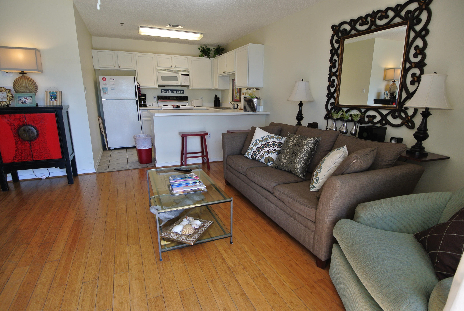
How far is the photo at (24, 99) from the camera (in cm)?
289.6
